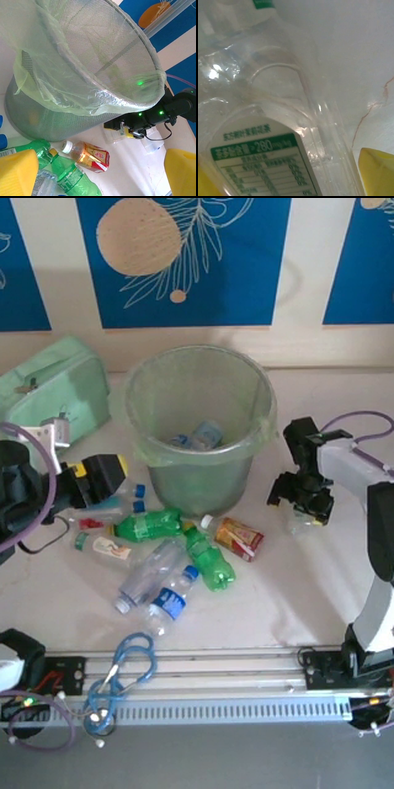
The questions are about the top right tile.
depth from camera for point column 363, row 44 Roughly 8.6 centimeters.
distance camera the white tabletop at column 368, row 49 It's roughly 8.7 centimeters from the lens.
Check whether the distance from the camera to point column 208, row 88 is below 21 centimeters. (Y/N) Y
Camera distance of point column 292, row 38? About 8.7 centimeters from the camera.
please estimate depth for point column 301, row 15 About 8.2 centimeters from the camera.
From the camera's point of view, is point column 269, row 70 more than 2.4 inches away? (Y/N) Y
